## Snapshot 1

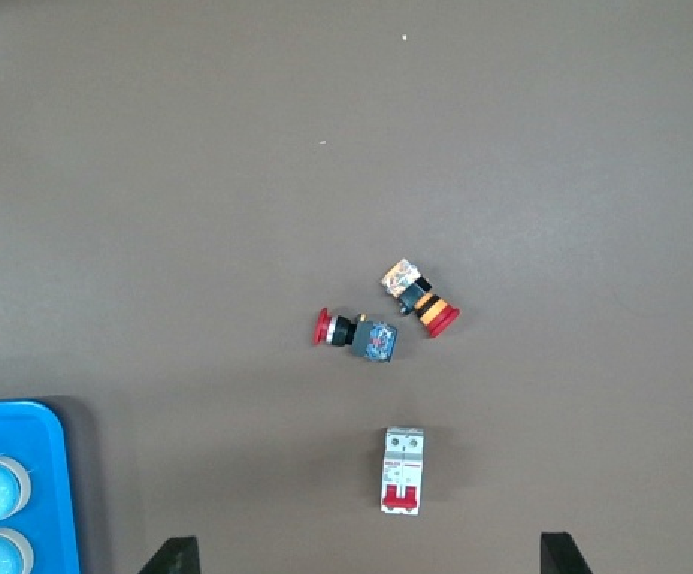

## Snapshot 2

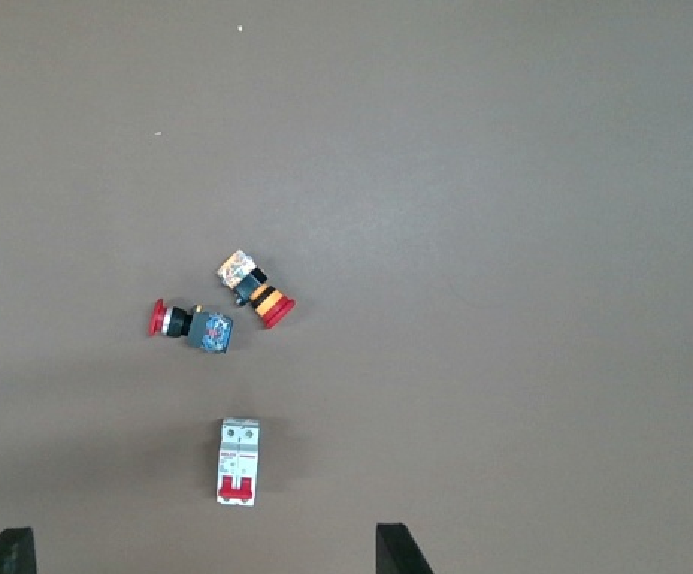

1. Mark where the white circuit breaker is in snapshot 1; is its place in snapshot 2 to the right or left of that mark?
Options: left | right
left
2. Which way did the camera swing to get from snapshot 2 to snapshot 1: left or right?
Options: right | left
left
